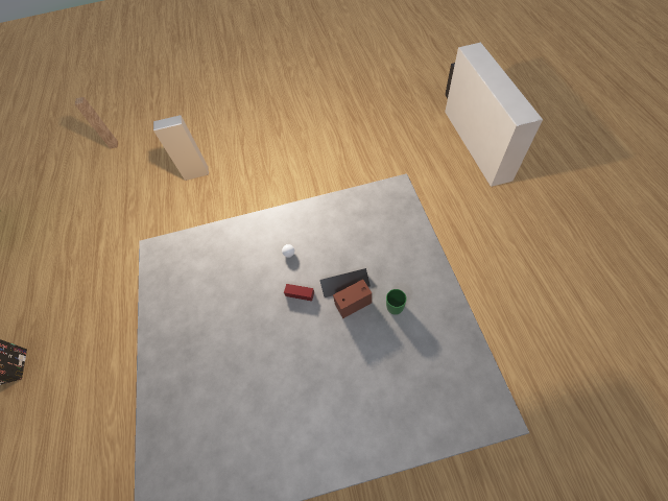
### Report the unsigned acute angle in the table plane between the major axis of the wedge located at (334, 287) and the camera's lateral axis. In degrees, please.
13

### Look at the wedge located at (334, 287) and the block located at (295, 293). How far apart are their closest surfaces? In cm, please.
2.6

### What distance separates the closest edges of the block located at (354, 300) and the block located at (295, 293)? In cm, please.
7.4

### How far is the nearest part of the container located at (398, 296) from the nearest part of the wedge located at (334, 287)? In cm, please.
7.6

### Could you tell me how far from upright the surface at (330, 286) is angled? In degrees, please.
55

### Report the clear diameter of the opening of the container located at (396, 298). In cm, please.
5.5

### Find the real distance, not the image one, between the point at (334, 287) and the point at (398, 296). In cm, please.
20.1

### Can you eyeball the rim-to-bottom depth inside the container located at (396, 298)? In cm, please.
6.0

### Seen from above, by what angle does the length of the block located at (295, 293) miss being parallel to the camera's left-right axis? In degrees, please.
13

